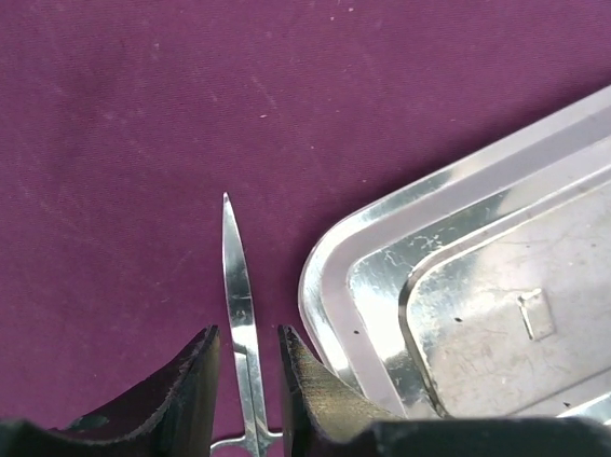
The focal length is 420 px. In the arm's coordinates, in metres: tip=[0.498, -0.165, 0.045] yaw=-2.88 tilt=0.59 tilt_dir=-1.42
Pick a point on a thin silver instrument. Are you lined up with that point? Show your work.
Thin silver instrument: pixel (257, 439)
Going straight down, the gripper lands at: (247, 306)
Error right in the image ≈ 0.004 m
Error up in the image ≈ -0.065 m
Image right, in the arm's axes = (cos(yaw), sin(yaw)) = (cos(-2.88), sin(-2.88)) = (-0.966, -0.259)
Image up, in the arm's axes = (-sin(yaw), cos(yaw)) = (0.259, -0.966)
Move = error right · image right + error up · image up = 0.004 · (-0.966, -0.259) + (-0.065) · (0.259, -0.966) = (-0.021, 0.062) m
New position = tip + move = (0.498, -0.165) + (-0.021, 0.062) = (0.477, -0.103) m
Length of the move = √((-0.021)² + 0.062²) = 0.065 m
Lined up (within 0.02 m)? 0.065 ≥ 0.02, so no
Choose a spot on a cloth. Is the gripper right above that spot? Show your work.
Cloth: pixel (89, 126)
Going straight down, the gripper lands at: (247, 306)
Error right in the image ≈ -0.056 m
Error up in the image ≈ 0.070 m
Image right, in the arm's axes = (cos(yaw), sin(yaw)) = (cos(-2.88), sin(-2.88)) = (-0.966, -0.259)
Image up, in the arm's axes = (-sin(yaw), cos(yaw)) = (0.259, -0.966)
Move = error right · image right + error up · image up = -0.056 · (-0.966, -0.259) + 0.070 · (0.259, -0.966) = (0.072, -0.053) m
New position = tip + move = (0.498, -0.165) + (0.072, -0.053) = (0.570, -0.218) m
Length of the move = √(0.072² + (-0.053)²) = 0.089 m
Lined up (within 0.02 m)? 0.089 ≥ 0.02, so no
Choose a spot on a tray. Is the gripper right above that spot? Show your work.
Tray: pixel (456, 299)
Going straight down, the gripper lands at: (247, 306)
Error right in the image ≈ 0.088 m
Error up in the image ≈ 0.001 m
Image right, in the arm's axes = (cos(yaw), sin(yaw)) = (cos(-2.88), sin(-2.88)) = (-0.966, -0.259)
Image up, in the arm's axes = (-sin(yaw), cos(yaw)) = (0.259, -0.966)
Move = error right · image right + error up · image up = 0.088 · (-0.966, -0.259) + 0.001 · (0.259, -0.966) = (-0.085, -0.024) m
New position = tip + move = (0.498, -0.165) + (-0.085, -0.024) = (0.413, -0.189) m
Length of the move = √((-0.085)² + (-0.024)²) = 0.088 m
Lined up (within 0.02 m)? 0.088 ≥ 0.02, so no
